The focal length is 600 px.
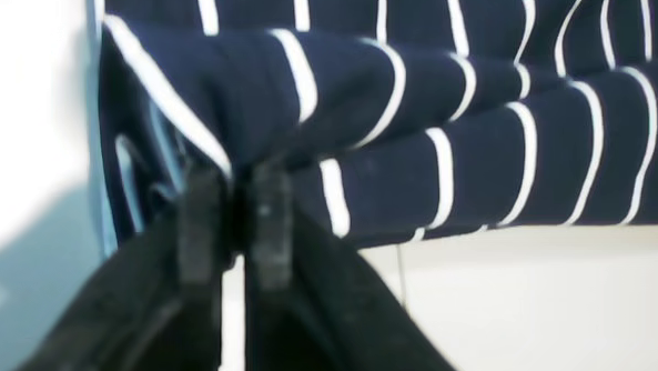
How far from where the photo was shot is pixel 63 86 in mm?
123

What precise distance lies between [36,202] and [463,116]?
123mm

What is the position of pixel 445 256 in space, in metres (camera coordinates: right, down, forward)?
(0.036, 0.023, 0.198)

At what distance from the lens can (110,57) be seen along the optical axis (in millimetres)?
126

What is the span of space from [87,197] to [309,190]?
0.054 meters

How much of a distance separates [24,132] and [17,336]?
0.137ft

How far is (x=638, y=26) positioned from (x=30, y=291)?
0.822ft

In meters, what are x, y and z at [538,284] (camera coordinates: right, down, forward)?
(0.073, 0.036, 0.225)

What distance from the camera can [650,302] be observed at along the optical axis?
0.263 meters

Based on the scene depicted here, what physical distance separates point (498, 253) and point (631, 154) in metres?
0.064

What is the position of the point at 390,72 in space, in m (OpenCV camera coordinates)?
(0.015, -0.028, 0.163)

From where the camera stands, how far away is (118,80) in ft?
0.415

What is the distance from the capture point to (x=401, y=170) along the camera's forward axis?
169 millimetres

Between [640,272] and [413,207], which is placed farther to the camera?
[640,272]

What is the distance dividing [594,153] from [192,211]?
0.167 metres

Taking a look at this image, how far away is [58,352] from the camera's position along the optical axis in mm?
68

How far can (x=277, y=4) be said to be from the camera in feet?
0.521

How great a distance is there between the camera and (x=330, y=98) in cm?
14.7

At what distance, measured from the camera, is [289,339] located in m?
0.083
